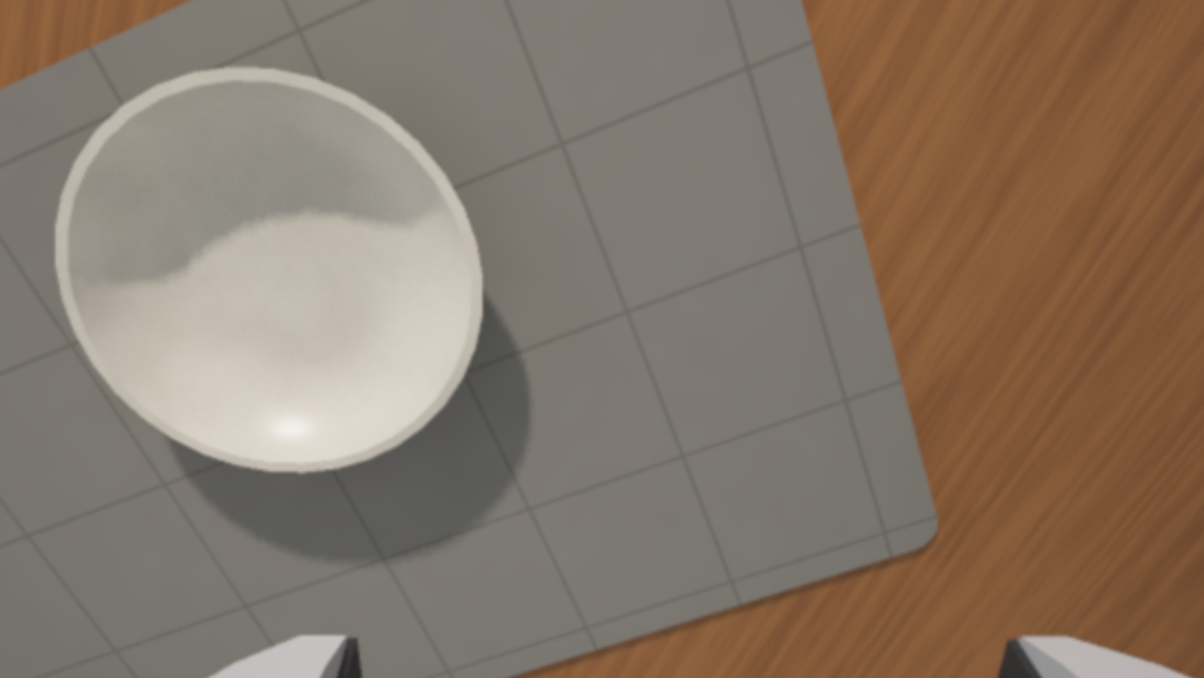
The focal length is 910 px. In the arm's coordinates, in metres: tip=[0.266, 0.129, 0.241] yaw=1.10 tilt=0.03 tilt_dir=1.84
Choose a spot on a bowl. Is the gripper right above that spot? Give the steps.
Bowl: pixel (269, 270)
Where the gripper would land: (593, 238)
Offset right in the picture ~ -0.092 m
Offset up in the picture ~ -0.007 m
Picture right, in the arm's axes = (cos(yaw), sin(yaw)) = (cos(1.10), sin(1.10)) = (0.454, 0.891)
Picture up, in the arm's axes = (-sin(yaw), cos(yaw)) = (-0.891, 0.454)
Move = offset right * picture right + offset up * picture up = -0.092 * (0.454, 0.891) + (-0.007) * (-0.891, 0.454) = (-0.036, -0.085) m
Target = tip + move = (0.266, 0.129) + (-0.036, -0.085) = (0.230, 0.044) m
Length of the move = sqrt((-0.036)**2 + (-0.085)**2) = 0.092 m
Lined up (within 0.02 m)? 0.092 >= 0.02, so no
